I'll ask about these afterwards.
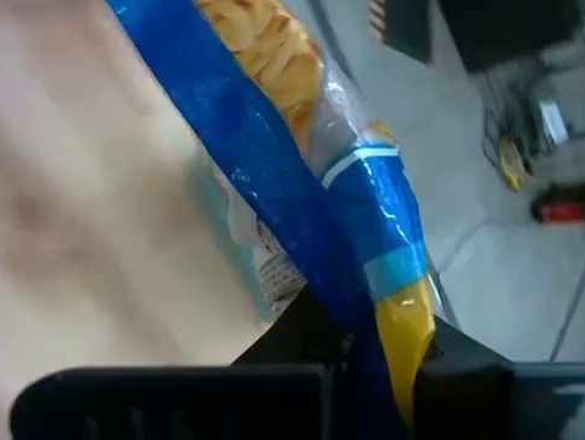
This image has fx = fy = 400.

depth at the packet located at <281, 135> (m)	0.074
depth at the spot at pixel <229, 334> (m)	0.360
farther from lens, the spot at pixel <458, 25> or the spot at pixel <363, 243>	spot at pixel <458, 25>
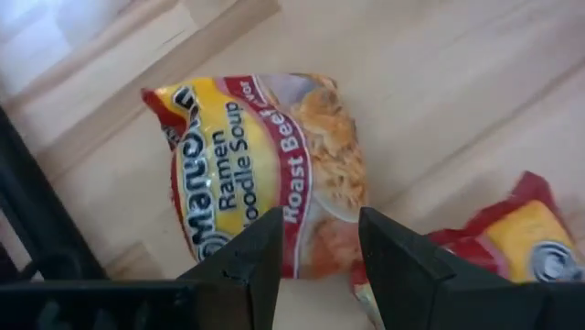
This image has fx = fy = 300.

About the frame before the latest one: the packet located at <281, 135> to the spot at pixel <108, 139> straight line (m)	0.279
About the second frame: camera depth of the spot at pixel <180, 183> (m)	0.147
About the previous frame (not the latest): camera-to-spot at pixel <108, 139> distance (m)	0.313
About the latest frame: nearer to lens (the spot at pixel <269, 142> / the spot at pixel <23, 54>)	spot at pixel <269, 142>
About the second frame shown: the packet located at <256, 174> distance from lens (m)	0.148
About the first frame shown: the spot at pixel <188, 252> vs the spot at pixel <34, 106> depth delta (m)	0.058
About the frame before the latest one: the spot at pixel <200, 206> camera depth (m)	0.352
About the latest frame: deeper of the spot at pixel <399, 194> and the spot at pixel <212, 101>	spot at pixel <399, 194>
